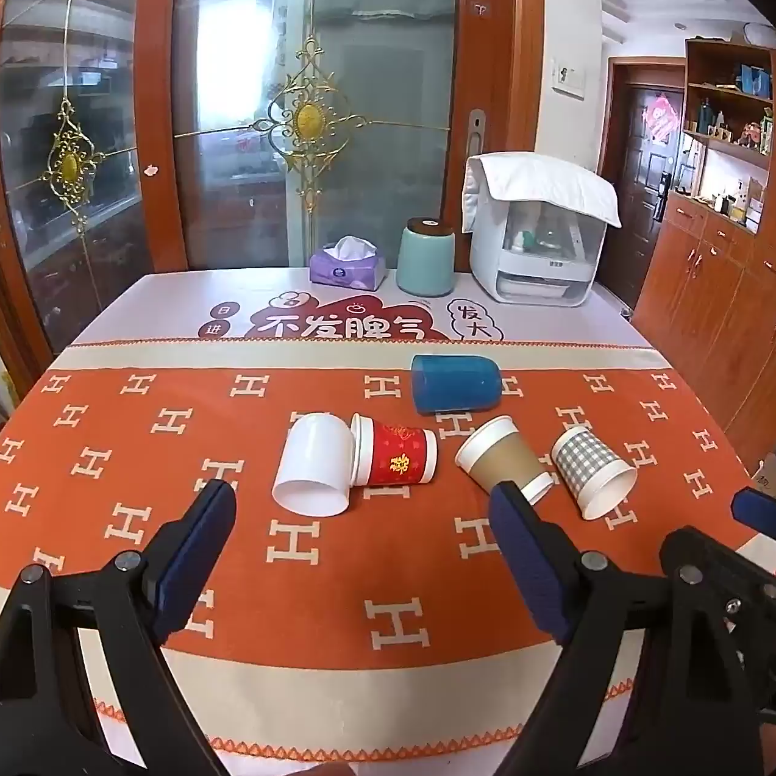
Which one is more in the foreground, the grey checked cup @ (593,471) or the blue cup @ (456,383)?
the grey checked cup
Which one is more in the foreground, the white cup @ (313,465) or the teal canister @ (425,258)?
the white cup
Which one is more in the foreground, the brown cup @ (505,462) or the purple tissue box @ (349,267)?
the brown cup
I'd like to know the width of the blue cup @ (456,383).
7.0cm
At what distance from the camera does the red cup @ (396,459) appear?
33.1cm
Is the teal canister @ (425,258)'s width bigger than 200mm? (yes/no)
no
